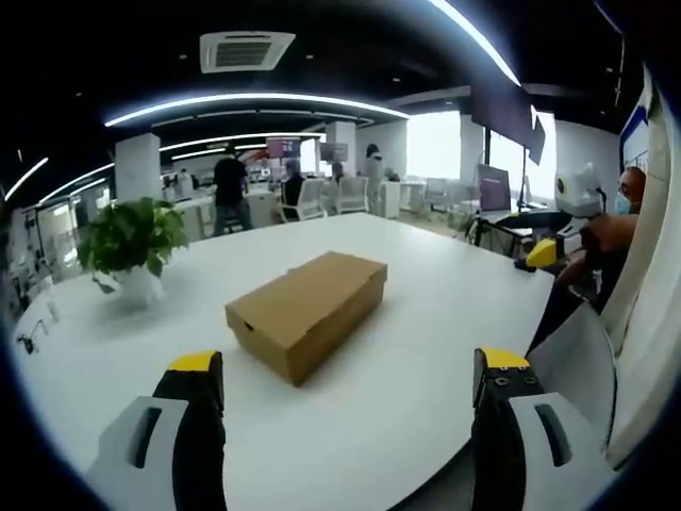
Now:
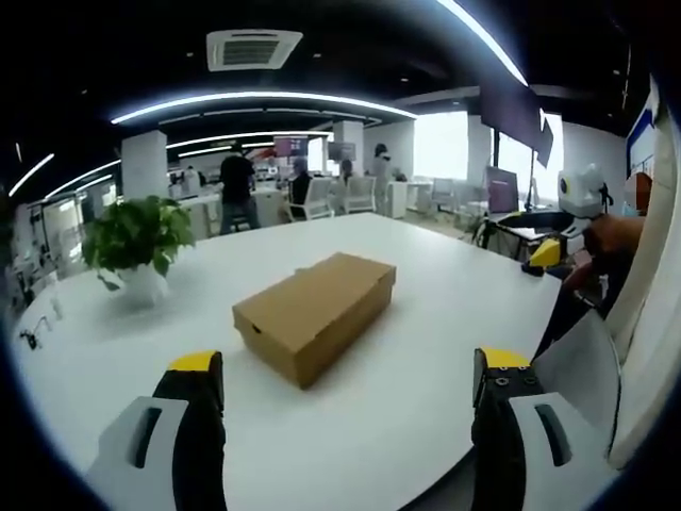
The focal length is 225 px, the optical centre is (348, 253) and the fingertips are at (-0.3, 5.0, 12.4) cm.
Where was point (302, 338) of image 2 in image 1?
[294, 335]
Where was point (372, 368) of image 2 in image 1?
[365, 366]
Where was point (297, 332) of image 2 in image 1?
[289, 329]
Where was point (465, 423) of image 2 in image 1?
[464, 422]
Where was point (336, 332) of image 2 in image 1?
[328, 329]
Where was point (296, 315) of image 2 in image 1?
[288, 312]
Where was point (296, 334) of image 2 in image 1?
[288, 331]
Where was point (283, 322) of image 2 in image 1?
[275, 319]
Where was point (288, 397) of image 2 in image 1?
[283, 395]
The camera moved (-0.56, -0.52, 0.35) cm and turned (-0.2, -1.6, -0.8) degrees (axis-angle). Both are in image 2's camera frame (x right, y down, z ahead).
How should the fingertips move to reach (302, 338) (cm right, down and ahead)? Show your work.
Same point in image 1: (294, 335)
Lens distortion: small
With the camera's turn undone = (294, 335) rotated by (0.2, 1.6, 0.8) degrees = (300, 333)
Shift in y = 333 - 338 = -5 px, too small to triangulate
Depth ≈ 27.2 cm
Right of the camera ≈ -5.9 cm
Down from the camera ≈ 11.0 cm
From the fingertips = (right, down, depth) - fingertips = (-5.9, 11.0, 27.2) - (-0.3, 5.0, 12.4) = (-5.6, 6.0, 14.8) cm
Between the fingers? no
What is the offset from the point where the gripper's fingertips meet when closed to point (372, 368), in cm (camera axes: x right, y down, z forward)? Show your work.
Same point in image 1: (365, 366)
Lens distortion: small
With the camera's turn undone = (365, 366) rotated by (0.2, 1.6, 0.8) degrees = (370, 366)
Shift in x = 370 - 372 = -2 px, too small to triangulate
Depth ≈ 32.8 cm
Right of the camera ≈ 3.9 cm
Down from the camera ≈ 18.6 cm
From the fingertips = (right, down, depth) - fingertips = (3.9, 18.6, 32.8) - (-0.3, 5.0, 12.4) = (4.2, 13.6, 20.4) cm
Between the fingers? no
